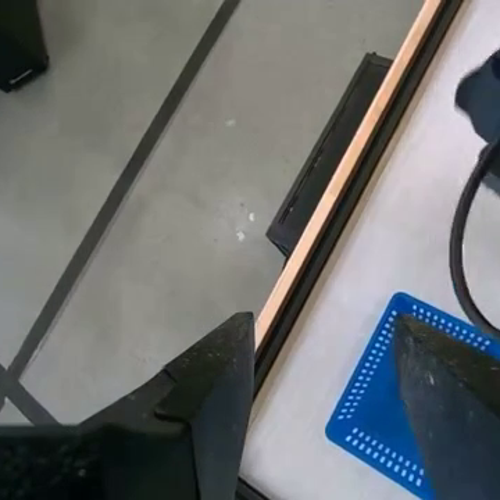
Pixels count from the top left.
Question: To point the jaws dead-on at the blue basket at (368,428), how much should they move horizontally and vertically in the gripper frame?
Answer: 2.9 inches to the right; 10.3 inches down

Question: How far must you still advance to be level with the blue basket?
Answer: 10.5 inches

